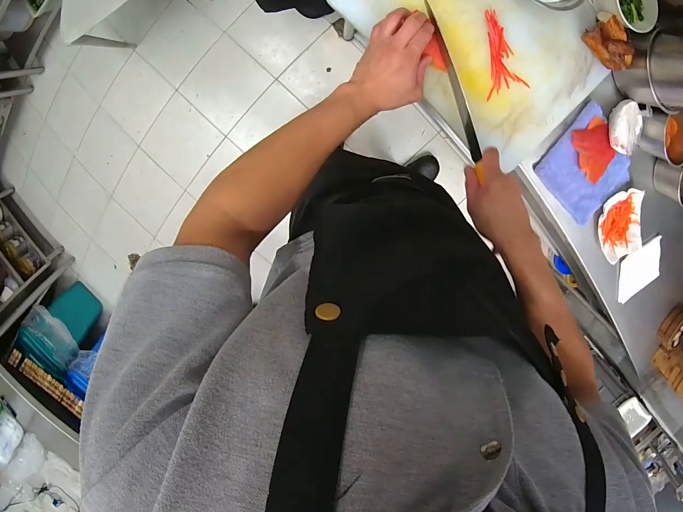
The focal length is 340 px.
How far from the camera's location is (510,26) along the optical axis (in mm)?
359

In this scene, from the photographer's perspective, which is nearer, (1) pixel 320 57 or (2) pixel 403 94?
(2) pixel 403 94

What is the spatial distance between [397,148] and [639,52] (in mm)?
983

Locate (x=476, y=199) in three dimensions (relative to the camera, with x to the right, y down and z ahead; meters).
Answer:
(0.163, -0.068, 0.386)

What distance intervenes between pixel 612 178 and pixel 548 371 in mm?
478

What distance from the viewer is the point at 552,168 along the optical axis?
1.554 ft

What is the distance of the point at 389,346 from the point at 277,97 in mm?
1168

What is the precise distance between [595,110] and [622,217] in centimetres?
23.7

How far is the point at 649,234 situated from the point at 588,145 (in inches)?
13.90

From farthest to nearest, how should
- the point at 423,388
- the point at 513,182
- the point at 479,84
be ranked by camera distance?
the point at 479,84 > the point at 513,182 > the point at 423,388

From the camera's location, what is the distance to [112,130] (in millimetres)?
1180

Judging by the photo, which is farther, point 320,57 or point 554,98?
point 320,57

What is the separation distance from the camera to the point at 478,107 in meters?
0.420

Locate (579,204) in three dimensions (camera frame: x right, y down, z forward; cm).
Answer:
(42.1, -8.5, 49.5)

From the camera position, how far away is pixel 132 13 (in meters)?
0.809

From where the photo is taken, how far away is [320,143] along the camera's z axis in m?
0.345

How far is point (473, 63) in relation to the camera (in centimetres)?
39.3

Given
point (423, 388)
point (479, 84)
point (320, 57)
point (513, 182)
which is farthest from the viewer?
point (320, 57)

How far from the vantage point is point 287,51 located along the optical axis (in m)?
1.079

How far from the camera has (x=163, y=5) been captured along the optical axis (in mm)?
917

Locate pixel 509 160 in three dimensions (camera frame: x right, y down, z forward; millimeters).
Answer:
(253, -142, 458)

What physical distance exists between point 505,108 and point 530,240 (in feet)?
0.678

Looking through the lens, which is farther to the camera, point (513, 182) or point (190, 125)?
point (190, 125)
